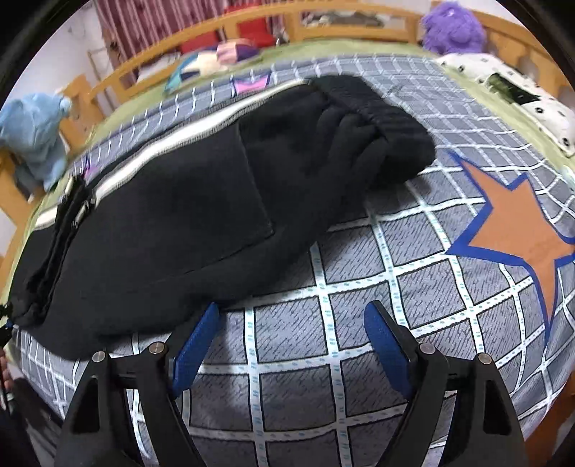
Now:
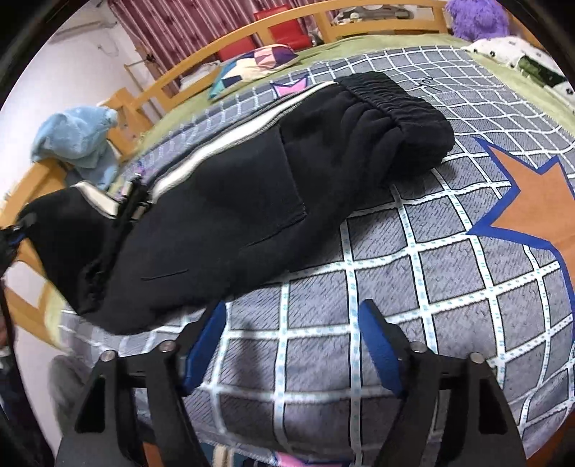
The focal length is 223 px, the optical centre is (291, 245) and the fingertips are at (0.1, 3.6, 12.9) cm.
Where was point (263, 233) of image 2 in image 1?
[225, 249]
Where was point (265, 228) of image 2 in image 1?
[227, 242]
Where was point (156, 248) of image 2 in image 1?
[102, 259]
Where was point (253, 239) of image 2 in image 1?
[213, 255]
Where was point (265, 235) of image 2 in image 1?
[228, 252]
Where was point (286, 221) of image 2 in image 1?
[252, 235]
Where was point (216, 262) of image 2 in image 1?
[171, 280]
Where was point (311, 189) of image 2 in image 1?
[278, 199]
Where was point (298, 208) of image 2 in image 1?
[263, 220]
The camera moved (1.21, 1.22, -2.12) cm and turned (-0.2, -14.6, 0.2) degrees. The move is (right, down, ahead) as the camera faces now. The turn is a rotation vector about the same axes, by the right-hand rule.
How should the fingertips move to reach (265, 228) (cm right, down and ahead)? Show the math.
In image 1: (227, 242)
Lens distortion: too large to triangulate
Depth by eye ≈ 16.0 cm
Right of the camera = (x − centre x) × depth / focal length = (265 − 291) × 16.0 / 223 = -1.9 cm
Down from the camera = (y − centre y) × depth / focal length = (228 − 245) × 16.0 / 223 = -1.2 cm
From the fingertips = (right, down, depth) − fingertips = (-1.9, -1.2, 16.0) − (0.1, 3.6, 12.9) = (-2.0, -4.8, 3.1) cm
Between the fingers? no
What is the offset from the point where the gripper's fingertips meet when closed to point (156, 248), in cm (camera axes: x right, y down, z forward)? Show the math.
In image 1: (102, 259)
Lens distortion: too large to triangulate
Depth by eye ≈ 18.5 cm
Right of the camera ≈ -12.9 cm
Down from the camera ≈ 0.3 cm
From the fingertips = (right, down, depth) − fingertips = (-12.9, 0.3, 18.5) − (0.1, 3.6, 12.9) = (-13.0, -3.3, 5.6) cm
Between the fingers? no
